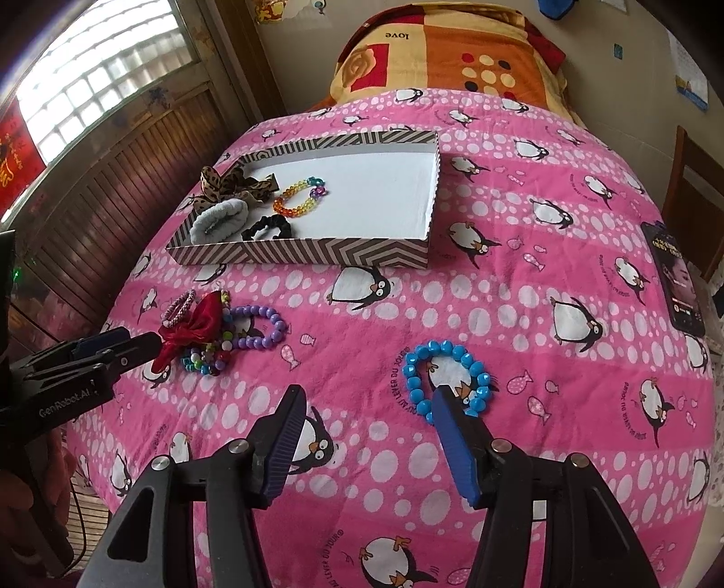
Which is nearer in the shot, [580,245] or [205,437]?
[205,437]

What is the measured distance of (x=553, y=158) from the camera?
0.28 m

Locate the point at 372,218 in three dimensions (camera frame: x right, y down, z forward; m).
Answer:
(0.008, -0.108, 0.281)

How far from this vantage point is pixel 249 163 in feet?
1.31

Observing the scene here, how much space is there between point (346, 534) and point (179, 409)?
0.607ft

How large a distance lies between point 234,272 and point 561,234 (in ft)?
1.18

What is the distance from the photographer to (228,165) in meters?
0.43

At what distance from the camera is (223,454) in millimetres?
69

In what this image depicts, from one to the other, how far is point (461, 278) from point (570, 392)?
0.425 ft

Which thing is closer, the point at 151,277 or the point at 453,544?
the point at 453,544

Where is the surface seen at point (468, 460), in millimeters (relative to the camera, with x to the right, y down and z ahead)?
(31, 41, 71)

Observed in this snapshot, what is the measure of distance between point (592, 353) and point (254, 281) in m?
0.32

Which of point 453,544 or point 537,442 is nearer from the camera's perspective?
point 453,544

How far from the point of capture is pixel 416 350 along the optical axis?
0.640ft

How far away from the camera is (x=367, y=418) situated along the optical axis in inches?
7.21

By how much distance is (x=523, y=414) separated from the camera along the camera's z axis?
0.16 meters

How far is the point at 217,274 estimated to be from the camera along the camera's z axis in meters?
0.29

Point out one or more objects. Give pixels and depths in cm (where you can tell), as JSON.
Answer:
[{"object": "tray", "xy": [317, 256], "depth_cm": 24.6}, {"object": "blue bracelet", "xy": [446, 382]}, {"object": "bow", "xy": [192, 328], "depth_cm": 22.5}]
